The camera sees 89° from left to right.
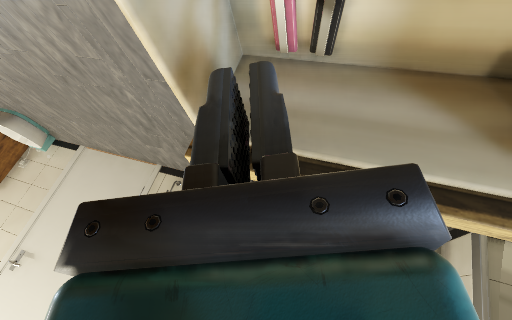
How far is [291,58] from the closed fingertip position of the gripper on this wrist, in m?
0.086

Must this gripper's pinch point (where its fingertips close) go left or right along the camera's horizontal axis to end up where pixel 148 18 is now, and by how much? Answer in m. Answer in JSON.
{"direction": "left", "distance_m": 0.042}

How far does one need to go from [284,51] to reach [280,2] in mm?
34

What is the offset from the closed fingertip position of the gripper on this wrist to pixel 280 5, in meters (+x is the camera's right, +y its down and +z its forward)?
(0.018, -0.059, 0.024)

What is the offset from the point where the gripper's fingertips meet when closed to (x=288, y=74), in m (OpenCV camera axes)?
(0.027, -0.031, 0.060)

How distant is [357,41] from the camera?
0.166m

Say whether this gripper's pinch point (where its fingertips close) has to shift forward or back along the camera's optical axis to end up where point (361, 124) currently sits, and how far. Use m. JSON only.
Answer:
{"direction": "forward", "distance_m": 0.031}

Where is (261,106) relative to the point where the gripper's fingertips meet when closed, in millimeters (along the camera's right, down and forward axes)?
(5, 11, -33)

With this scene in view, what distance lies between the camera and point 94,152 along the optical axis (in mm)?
2359

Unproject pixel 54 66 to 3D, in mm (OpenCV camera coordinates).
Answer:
(-959, -445, 1241)

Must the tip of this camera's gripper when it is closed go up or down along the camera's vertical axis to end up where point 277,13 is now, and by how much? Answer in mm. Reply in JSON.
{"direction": "up", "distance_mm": 57}

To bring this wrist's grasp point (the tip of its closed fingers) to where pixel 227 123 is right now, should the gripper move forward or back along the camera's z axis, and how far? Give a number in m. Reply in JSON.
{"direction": "back", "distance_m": 0.034}

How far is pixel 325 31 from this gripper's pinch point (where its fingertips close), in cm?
7.1

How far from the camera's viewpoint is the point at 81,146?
2.397m

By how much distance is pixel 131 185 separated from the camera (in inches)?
83.80

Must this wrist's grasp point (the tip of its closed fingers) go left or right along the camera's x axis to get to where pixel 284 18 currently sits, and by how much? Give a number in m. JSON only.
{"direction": "right", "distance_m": 0.021}

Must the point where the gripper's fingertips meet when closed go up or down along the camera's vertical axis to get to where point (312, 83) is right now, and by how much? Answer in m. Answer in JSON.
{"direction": "up", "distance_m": 0.022}

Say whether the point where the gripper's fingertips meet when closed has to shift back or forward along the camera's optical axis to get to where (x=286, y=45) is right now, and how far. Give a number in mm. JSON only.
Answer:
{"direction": "forward", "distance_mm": 47}
